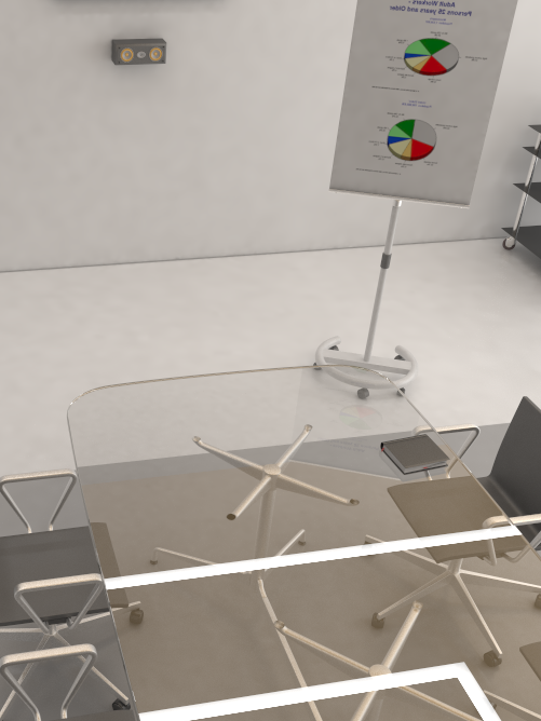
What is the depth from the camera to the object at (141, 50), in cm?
549.8
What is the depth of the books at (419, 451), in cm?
340.7
